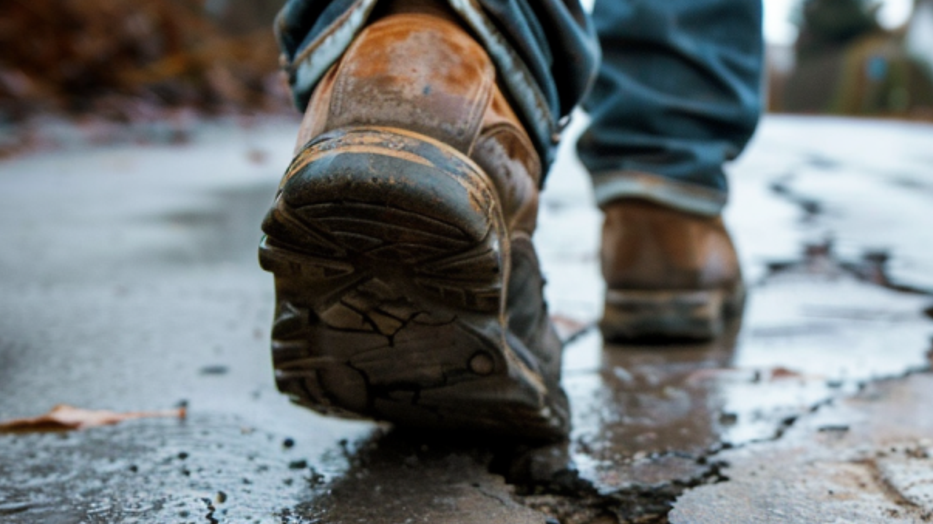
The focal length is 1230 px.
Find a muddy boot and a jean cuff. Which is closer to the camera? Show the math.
Muddy boot: pixel (415, 241), depth ≈ 49.6 cm
Jean cuff: pixel (468, 11), depth ≈ 54.9 cm
Compare the depths: 49.6 < 54.9
Answer: muddy boot
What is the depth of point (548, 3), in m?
0.585
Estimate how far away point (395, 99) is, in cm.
51.2
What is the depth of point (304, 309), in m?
0.521
